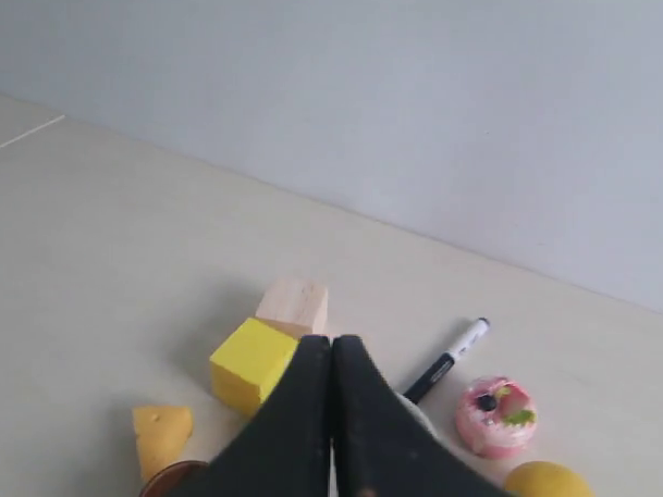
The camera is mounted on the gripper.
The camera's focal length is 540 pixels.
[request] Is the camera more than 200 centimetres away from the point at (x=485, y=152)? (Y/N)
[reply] N.
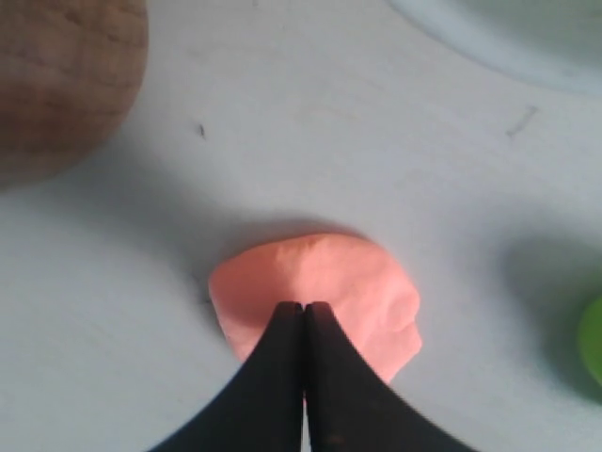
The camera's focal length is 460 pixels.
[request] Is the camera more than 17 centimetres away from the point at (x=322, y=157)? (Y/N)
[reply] N.
